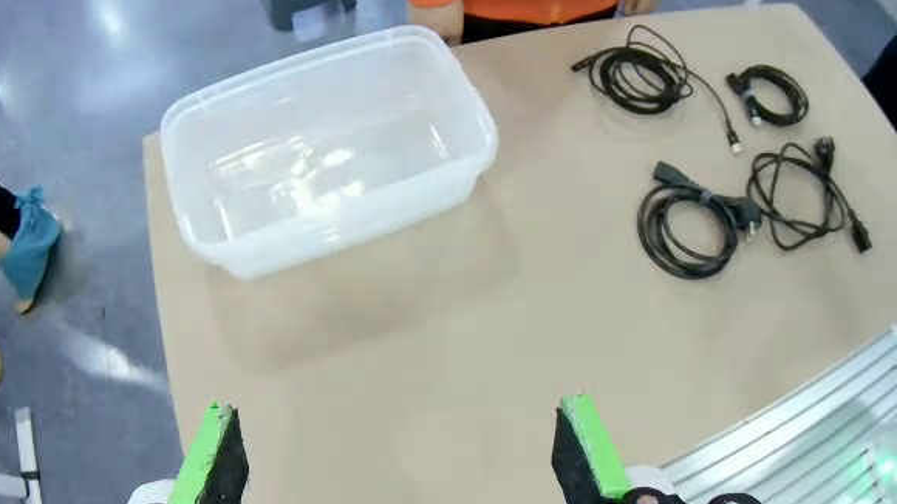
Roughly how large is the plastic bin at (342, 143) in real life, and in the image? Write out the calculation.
Actual span ~ 33.5 cm
Edges: (172, 203), (479, 96)
Span in the image = sqrt((479 - 172)**2 + (203 - 96)**2) = 325 px
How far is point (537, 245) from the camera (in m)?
0.622
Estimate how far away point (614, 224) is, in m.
0.629
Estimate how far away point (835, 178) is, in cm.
65.3
